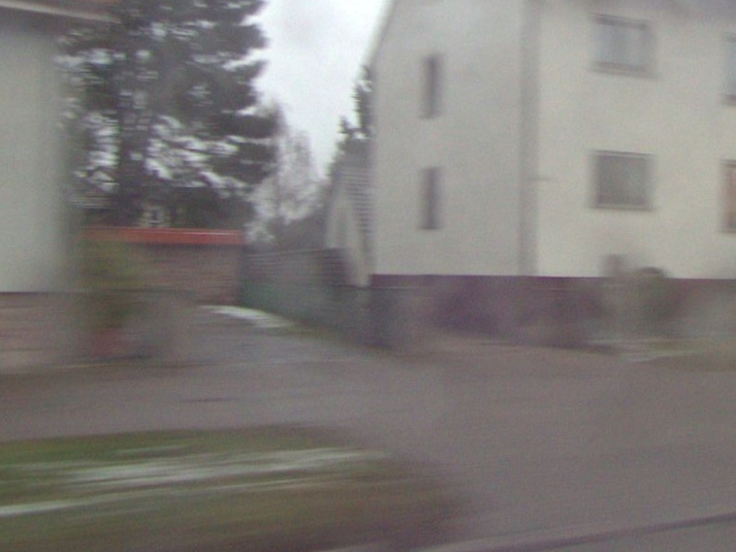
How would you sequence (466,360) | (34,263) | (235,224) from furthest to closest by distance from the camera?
(235,224), (466,360), (34,263)

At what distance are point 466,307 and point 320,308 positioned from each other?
3275 mm

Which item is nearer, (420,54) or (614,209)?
(614,209)

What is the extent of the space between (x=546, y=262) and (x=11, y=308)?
412 inches

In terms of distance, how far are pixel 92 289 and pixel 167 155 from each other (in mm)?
26781

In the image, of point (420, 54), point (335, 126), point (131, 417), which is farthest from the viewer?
point (335, 126)

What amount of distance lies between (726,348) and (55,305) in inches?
406

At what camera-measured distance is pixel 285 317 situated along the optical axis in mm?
23478

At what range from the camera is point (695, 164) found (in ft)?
66.8

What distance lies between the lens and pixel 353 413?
9.39 metres

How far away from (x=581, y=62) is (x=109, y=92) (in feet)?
74.9

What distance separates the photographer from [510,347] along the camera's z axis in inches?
616

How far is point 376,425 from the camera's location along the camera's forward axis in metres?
8.82

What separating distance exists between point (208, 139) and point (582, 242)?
24756 millimetres

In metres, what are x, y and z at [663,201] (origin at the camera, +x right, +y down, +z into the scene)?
(6.44, -1.56, 20.15)

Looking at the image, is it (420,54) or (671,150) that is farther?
(420,54)

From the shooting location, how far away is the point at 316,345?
16.2m

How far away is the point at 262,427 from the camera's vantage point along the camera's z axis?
8.61 metres

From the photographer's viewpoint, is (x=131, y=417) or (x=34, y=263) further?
(x=34, y=263)

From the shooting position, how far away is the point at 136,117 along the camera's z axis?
1648 inches

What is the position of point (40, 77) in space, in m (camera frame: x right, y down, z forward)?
(-4.18, -2.48, 12.93)

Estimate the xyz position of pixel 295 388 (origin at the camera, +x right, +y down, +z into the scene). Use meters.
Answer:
(-0.82, 1.25, 11.32)

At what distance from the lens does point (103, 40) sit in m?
37.2
